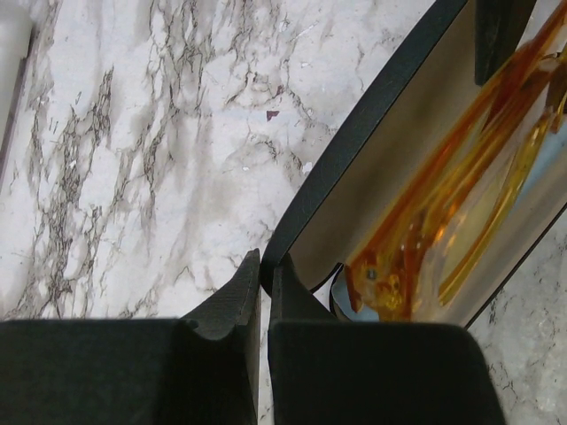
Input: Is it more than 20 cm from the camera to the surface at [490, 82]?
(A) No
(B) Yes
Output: (A) No
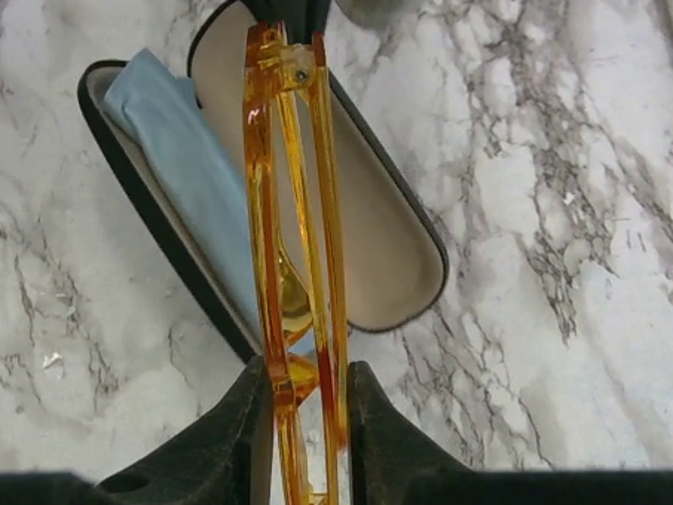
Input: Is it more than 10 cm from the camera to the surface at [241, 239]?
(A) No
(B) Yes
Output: (B) Yes
